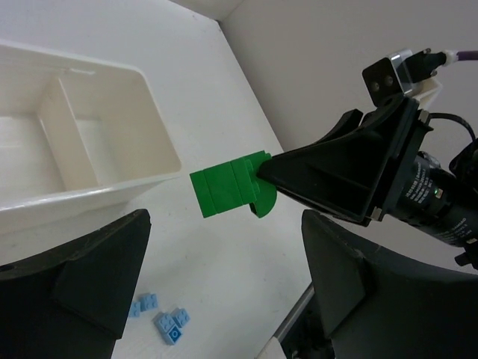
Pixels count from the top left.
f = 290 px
Which way — left or right — should the gripper slide to line up with the white tray at (82,111)?
(A) left
(B) right
(A)
Pick the white tray at (82,111) as your reference: is the green lego at (226,186) to the left or to the right in the frame?
(A) left
(B) right
(B)
In image coordinates, must the green lego at (226,186) move up or down to reach the white tray at (82,111)?
(A) down
(B) up
(B)
In this wrist-camera image, is the white tray at (82,111) closer to the camera than the green lego at (226,186) or farther from it?
(A) farther
(B) closer
(A)
